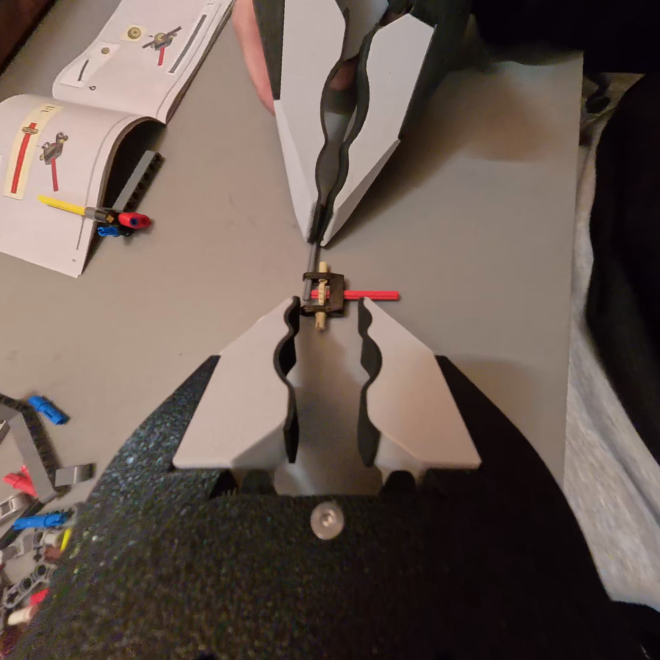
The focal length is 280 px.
Of the grey table seen at column 464, row 250 and the point at column 501, row 97, the one sitting further away is the point at column 501, row 97.
Of the open instruction booklet seen at column 53, row 161 and the small assembly seen at column 323, row 294, the one sitting further away is the open instruction booklet.
Of the point at column 29, row 535 and the point at column 173, row 81, the one sitting further away is the point at column 173, row 81.
